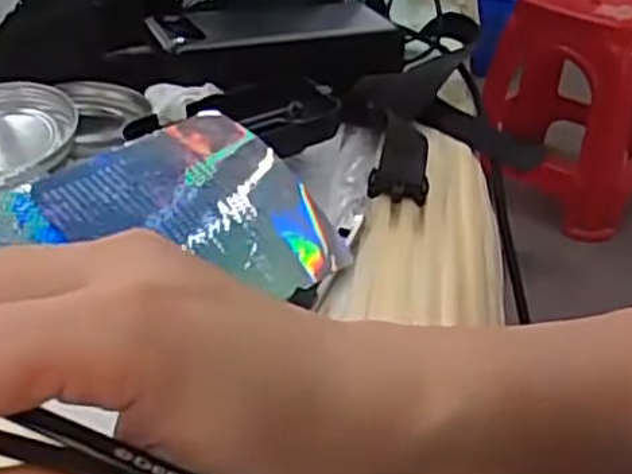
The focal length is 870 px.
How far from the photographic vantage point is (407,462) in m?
0.212

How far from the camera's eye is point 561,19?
1758 mm

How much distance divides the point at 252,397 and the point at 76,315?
0.041 metres

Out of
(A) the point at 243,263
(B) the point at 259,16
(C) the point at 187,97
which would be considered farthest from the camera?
(B) the point at 259,16

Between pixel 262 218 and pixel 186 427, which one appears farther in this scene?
pixel 262 218

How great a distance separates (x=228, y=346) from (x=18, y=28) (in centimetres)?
42.0

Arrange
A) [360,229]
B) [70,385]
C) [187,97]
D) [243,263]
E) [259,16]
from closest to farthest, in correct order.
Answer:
[70,385] → [243,263] → [360,229] → [187,97] → [259,16]

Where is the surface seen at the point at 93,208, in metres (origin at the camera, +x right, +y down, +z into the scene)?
(-0.099, -0.013, 0.387)

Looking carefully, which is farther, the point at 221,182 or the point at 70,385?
the point at 221,182

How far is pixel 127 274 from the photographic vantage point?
0.590 feet

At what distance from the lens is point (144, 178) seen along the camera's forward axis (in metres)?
0.404

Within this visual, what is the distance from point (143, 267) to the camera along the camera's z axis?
7.22 inches

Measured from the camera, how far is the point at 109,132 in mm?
529

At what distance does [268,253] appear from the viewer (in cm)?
37.9

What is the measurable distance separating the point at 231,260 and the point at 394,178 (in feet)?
0.348

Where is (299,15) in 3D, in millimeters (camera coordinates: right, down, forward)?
(-11, -145, 562)

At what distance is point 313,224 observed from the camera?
0.399m

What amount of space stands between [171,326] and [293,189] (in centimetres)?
24.6

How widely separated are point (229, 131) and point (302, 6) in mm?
182

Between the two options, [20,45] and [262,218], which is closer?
[262,218]

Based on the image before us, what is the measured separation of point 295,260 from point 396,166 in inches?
3.61

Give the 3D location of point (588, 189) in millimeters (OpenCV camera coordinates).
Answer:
(581, -104, 1869)

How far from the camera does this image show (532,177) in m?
1.791
